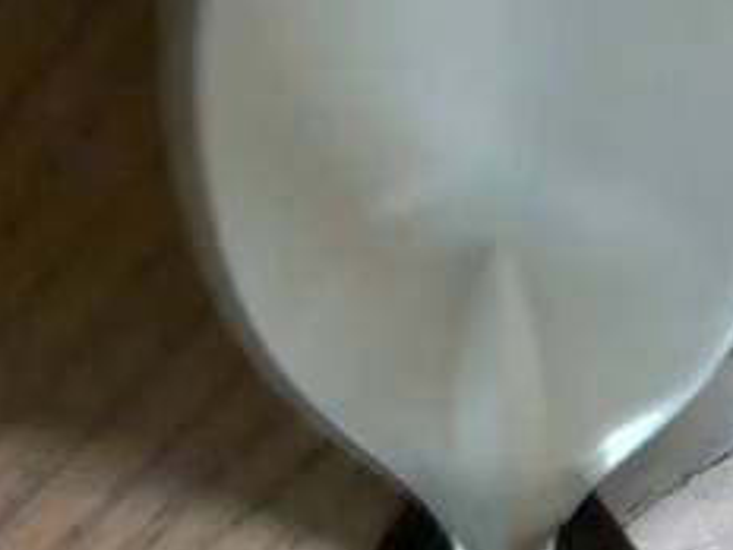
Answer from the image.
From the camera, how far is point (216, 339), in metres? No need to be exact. 0.09 metres.
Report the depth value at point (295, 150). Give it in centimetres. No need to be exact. The depth is 7 centimetres.
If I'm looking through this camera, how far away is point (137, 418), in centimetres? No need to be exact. Its depth is about 9 centimetres.
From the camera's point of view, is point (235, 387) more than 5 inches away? No.
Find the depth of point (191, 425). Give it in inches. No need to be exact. About 4 inches.
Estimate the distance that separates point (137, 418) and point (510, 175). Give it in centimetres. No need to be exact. 4 centimetres
